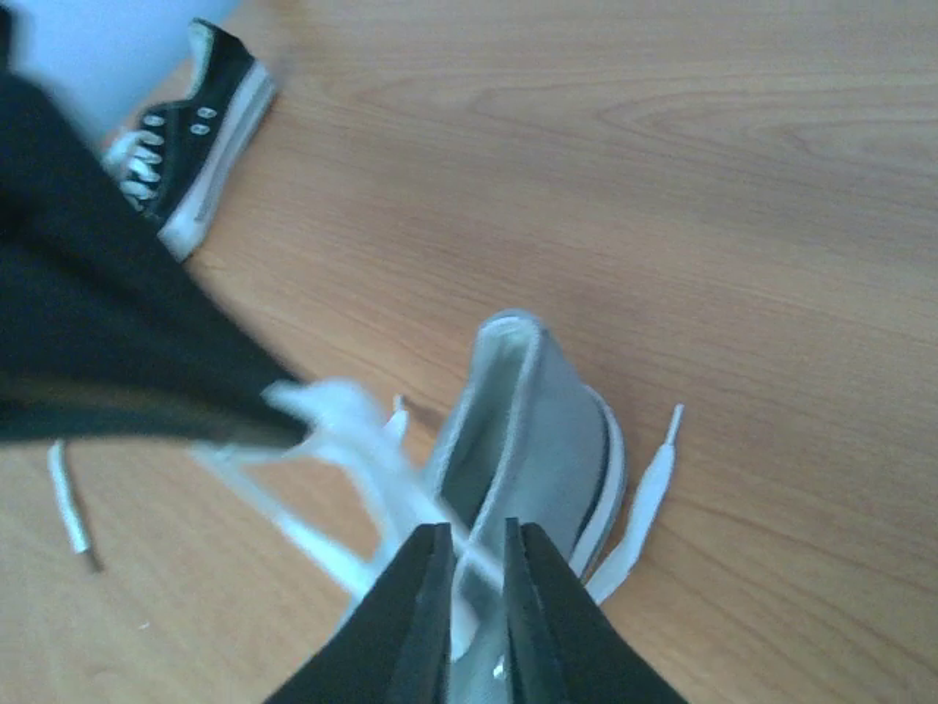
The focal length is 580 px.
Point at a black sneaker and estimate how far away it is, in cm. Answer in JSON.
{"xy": [170, 165], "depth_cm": 41.2}
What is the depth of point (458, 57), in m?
0.41
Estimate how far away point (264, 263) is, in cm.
37.2
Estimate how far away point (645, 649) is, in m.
0.19
